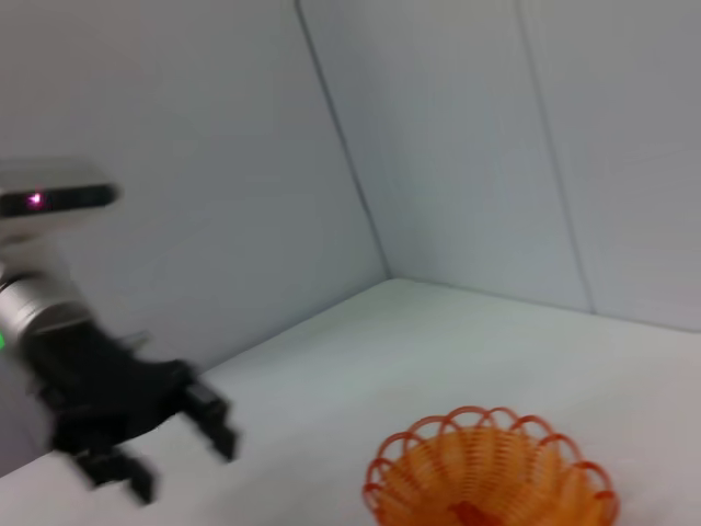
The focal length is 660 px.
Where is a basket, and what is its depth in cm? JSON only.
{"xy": [500, 470], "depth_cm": 45.6}
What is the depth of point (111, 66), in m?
0.818
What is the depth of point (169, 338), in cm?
88.7
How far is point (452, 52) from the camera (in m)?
0.671
